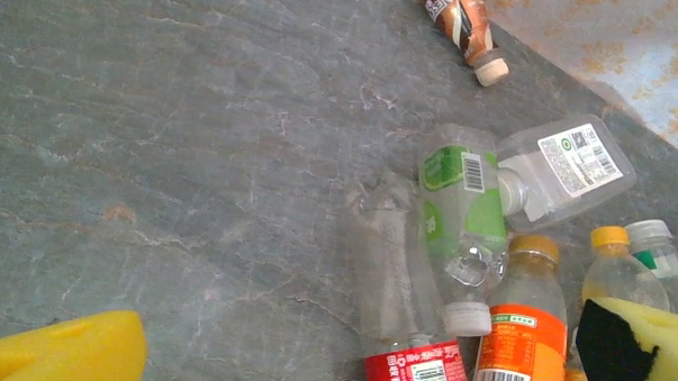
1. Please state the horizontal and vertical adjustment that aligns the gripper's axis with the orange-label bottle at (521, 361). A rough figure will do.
Right by 106 mm, then down by 171 mm.
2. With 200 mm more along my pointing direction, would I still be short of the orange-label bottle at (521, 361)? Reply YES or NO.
NO.
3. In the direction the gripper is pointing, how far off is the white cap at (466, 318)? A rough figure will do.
Approximately 158 mm.
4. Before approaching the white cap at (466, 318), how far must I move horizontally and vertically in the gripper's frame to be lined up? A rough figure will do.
Right by 74 mm, then down by 160 mm.
